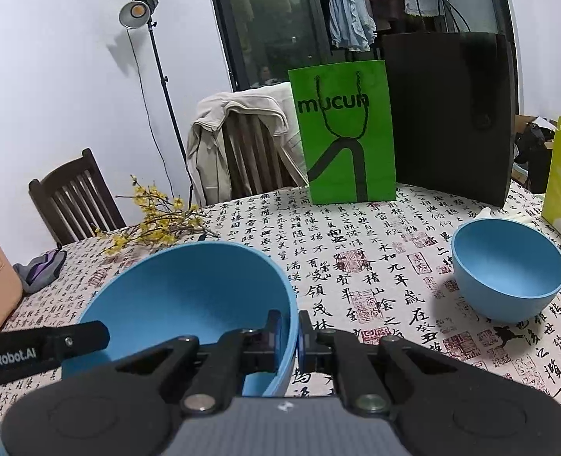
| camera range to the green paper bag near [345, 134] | 0.51 m |
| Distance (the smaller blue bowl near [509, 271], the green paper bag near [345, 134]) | 0.36 m |
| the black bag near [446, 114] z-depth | 0.46 m |
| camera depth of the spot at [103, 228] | 1.14 m |
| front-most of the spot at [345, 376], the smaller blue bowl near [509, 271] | The spot at [345, 376] |
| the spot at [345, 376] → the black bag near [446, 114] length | 0.56 m |
